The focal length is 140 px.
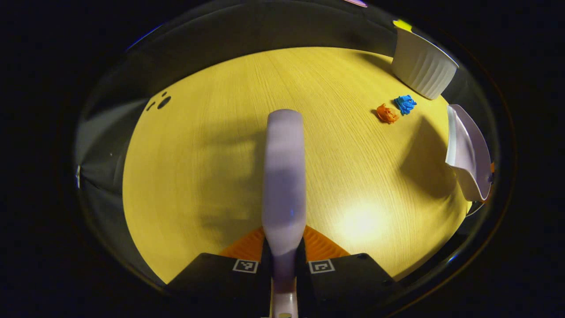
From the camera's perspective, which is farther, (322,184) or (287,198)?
(322,184)

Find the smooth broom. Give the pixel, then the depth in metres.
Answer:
(283,176), 0.109 metres

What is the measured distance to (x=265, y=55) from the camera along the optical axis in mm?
307

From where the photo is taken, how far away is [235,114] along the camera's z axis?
243 mm

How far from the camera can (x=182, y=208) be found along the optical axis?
191mm

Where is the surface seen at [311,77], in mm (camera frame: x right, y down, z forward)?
(68, -222, 271)

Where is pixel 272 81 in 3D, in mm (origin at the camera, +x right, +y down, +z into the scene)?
(-23, -202, 270)

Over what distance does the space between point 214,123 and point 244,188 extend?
0.155 m

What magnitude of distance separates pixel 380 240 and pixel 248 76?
1.525 ft

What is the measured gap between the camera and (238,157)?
0.703 feet

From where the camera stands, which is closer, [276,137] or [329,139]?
[276,137]

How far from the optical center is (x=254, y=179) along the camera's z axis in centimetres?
20.1

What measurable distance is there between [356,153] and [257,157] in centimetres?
15.7

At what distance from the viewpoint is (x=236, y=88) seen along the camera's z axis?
268mm

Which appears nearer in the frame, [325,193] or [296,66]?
[325,193]

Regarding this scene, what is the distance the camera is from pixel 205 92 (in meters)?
0.272

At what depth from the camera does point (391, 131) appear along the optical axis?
208 millimetres

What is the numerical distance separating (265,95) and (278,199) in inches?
9.46
